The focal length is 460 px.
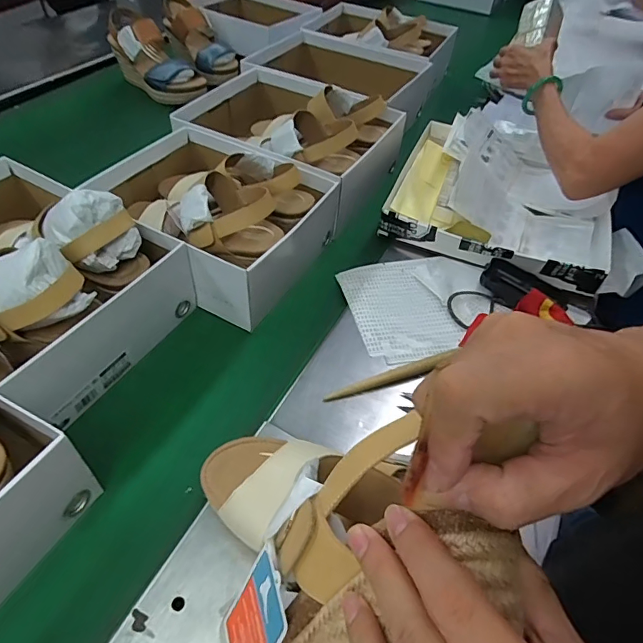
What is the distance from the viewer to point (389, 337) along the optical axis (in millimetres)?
564

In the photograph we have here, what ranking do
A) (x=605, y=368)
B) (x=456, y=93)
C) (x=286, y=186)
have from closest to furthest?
(x=605, y=368) < (x=286, y=186) < (x=456, y=93)

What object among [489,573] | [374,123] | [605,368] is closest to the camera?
[605,368]

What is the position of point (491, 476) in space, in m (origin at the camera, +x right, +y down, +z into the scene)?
(0.060, 0.055, 0.164)

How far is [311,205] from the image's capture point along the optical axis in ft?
2.01

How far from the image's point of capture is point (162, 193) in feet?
2.27

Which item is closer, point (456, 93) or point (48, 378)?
point (48, 378)

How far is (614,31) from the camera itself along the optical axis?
4.054 ft

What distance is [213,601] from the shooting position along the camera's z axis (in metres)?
0.37

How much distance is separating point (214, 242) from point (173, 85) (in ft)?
1.86

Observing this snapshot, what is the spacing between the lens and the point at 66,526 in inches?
15.67

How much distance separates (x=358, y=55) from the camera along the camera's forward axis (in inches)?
38.45

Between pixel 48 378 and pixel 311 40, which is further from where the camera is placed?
pixel 311 40

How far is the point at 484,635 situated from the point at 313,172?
1.891ft

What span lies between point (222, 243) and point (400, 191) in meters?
0.32

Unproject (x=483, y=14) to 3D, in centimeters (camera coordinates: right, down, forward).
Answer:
(54.6, -103.6, 155.7)

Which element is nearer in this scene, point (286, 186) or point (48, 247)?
point (48, 247)

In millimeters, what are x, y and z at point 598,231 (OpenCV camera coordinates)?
(419, -136, 697)

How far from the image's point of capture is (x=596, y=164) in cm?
62.3

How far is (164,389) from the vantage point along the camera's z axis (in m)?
0.52

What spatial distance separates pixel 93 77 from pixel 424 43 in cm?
74.4

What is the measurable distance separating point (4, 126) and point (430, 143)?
852 millimetres

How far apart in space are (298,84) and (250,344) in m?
0.53
